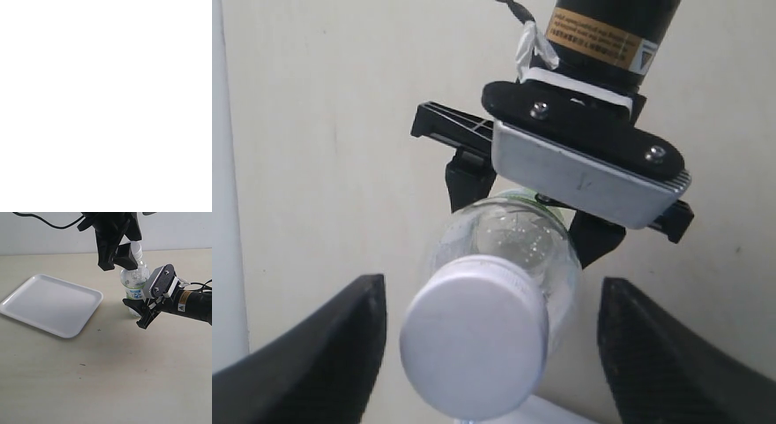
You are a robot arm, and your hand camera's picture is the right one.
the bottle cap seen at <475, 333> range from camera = 111 mm.
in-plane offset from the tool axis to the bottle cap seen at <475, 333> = 6 mm left, then 1 mm down.
